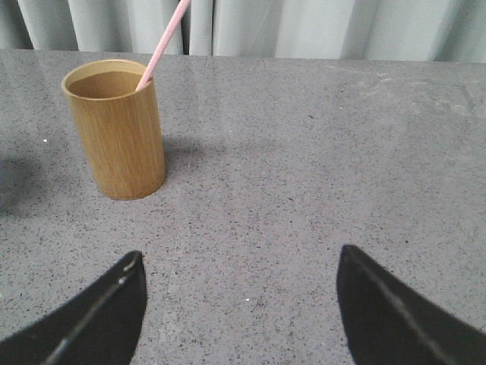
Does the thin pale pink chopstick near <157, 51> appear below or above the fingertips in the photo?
Above.

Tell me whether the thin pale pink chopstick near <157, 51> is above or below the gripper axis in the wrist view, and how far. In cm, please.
5.5 up

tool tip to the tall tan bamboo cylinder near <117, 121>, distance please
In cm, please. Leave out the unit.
26.3

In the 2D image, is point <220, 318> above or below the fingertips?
Below.

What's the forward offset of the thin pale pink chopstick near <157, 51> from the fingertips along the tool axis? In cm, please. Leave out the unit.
25.7

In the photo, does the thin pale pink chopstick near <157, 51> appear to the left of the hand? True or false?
True.

